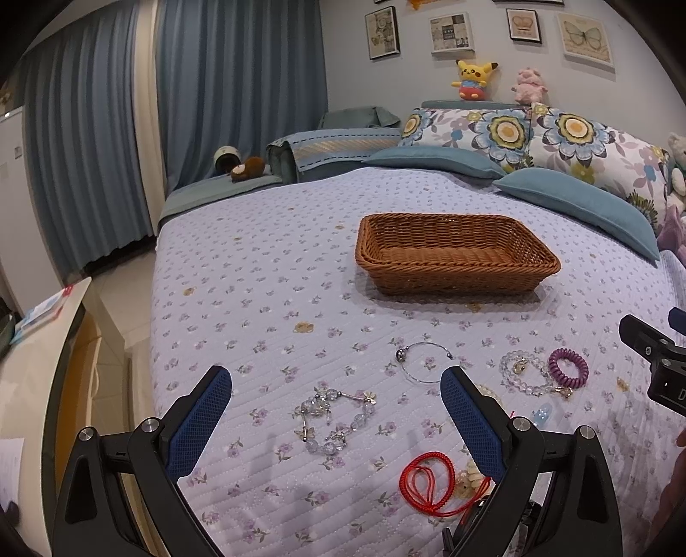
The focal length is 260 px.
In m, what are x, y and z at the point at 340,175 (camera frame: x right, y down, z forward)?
(0.013, -0.549, 1.142)

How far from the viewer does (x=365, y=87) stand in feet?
5.392

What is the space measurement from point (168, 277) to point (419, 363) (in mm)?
455

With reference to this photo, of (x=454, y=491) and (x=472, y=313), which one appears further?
(x=472, y=313)

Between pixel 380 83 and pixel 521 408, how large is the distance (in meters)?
2.144

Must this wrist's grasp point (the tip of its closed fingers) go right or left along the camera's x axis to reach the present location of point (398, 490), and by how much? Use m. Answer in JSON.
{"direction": "right", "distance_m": 0.041}

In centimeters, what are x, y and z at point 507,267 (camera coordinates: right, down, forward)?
(20.4, -3.1, 26.9)

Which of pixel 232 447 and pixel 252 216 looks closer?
pixel 232 447

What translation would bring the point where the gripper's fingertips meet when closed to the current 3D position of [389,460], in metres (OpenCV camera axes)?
(0.038, 0.086, 0.030)

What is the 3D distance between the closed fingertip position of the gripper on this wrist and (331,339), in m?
0.145

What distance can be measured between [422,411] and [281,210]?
2.185 ft

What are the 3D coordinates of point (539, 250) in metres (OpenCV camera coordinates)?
(0.303, -0.065, 0.310)

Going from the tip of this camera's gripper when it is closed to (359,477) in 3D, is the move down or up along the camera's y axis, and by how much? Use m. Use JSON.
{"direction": "down", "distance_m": 0.093}

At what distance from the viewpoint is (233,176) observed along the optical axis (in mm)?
1359

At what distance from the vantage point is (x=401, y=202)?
701 mm

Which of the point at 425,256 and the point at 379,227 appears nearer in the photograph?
the point at 425,256

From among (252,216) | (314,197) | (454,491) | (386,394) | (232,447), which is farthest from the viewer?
(314,197)

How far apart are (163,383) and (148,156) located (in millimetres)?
2083

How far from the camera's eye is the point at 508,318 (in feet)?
0.927

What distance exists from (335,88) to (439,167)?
1.784 metres

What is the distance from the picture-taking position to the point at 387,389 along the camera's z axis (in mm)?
218

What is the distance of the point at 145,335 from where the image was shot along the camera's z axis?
97.0 centimetres

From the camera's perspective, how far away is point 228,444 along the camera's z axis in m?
0.174

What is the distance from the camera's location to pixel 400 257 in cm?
41.4

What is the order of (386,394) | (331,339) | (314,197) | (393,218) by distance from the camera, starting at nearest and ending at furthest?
(386,394) → (331,339) → (393,218) → (314,197)

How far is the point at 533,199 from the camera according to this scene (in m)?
0.637

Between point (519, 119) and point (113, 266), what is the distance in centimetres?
297.3
